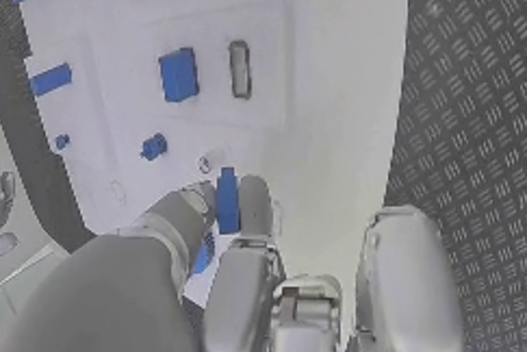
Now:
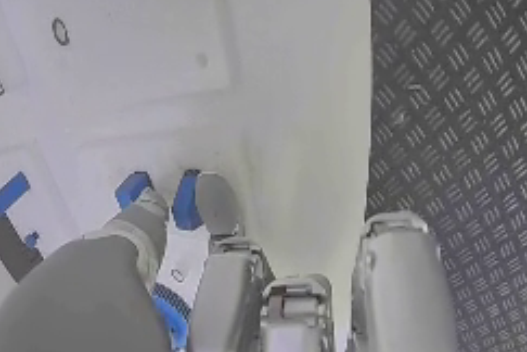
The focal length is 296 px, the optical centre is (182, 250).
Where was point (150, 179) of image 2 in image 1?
[195, 56]
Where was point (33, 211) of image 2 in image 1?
[69, 107]
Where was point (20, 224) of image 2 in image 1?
[52, 124]
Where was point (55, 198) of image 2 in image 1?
[94, 94]
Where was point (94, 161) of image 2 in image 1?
[142, 44]
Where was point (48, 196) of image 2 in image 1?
[88, 90]
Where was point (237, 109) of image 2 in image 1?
out of view
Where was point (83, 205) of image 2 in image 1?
[121, 97]
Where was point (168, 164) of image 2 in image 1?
[215, 41]
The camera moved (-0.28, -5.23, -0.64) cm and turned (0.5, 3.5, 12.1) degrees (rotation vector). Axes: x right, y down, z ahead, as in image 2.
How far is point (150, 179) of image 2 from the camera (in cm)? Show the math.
Same point in image 1: (195, 56)
Lens distortion: too large to triangulate
Depth ≈ 15.7 cm
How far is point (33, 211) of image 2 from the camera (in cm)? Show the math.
Same point in image 1: (69, 107)
Lens distortion: too large to triangulate
Depth ≈ 27.7 cm
